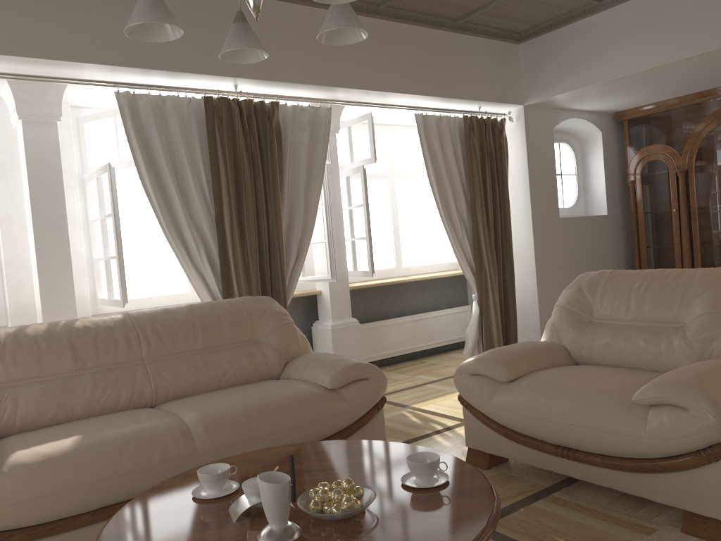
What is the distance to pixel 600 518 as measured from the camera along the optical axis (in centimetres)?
244

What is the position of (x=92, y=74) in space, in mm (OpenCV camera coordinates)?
(-1607, -1176, 3745)

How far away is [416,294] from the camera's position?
6.13 m

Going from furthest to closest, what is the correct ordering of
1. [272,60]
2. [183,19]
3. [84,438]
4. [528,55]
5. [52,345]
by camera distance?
1. [528,55]
2. [272,60]
3. [183,19]
4. [52,345]
5. [84,438]

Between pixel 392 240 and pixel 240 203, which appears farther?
pixel 392 240

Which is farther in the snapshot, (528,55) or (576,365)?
(528,55)

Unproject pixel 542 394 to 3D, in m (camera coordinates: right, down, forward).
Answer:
(0.79, 0.54, 2.72)

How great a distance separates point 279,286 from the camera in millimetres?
4315

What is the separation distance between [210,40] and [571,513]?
3.37 metres

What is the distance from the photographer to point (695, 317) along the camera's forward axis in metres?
2.73

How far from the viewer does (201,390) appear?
3.19m

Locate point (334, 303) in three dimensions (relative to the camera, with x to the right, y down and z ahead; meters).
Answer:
(-0.21, 0.27, 5.13)

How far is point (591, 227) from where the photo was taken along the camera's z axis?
6.32 meters

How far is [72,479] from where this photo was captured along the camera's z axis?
233 centimetres

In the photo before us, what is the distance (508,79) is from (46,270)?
4.10 meters

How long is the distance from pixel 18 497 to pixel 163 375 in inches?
36.9

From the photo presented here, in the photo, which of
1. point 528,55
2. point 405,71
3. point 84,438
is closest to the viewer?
point 84,438

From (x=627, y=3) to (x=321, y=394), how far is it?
395 cm

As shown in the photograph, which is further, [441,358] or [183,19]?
[441,358]

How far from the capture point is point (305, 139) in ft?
14.9

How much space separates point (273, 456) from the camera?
2307 mm

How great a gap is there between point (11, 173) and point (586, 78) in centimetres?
442

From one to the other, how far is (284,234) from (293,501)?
3.02 m
